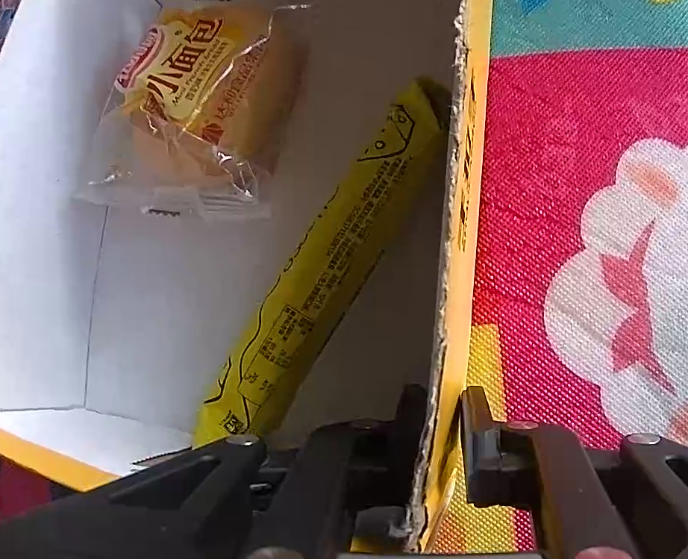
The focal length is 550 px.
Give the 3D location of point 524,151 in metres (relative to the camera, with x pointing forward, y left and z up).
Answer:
(0.177, -0.061, 0.044)

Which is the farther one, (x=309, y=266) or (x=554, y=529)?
(x=309, y=266)

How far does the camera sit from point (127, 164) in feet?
0.60

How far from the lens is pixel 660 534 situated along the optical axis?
0.06 meters

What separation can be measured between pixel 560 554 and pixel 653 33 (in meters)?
0.20

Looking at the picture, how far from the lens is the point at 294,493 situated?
73 mm

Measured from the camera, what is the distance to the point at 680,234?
0.16 metres

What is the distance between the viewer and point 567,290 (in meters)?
0.17

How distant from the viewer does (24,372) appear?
167 mm

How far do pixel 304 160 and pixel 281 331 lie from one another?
6.5 cm

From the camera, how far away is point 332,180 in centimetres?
19.1

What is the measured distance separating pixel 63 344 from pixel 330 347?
0.326ft

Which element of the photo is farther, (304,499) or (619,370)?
(619,370)

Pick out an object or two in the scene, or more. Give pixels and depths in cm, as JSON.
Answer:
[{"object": "yellow printed label", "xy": [201, 100], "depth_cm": 17.3}, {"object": "long yellow packet", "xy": [328, 249], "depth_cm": 16.8}, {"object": "yellow cardboard box", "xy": [22, 182], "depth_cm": 16.4}]

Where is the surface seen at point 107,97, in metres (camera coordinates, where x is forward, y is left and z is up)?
(0.189, 0.093, 0.068)

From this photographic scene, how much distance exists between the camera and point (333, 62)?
19.6 centimetres

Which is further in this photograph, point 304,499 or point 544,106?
point 544,106

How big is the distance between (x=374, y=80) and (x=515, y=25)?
0.06 metres
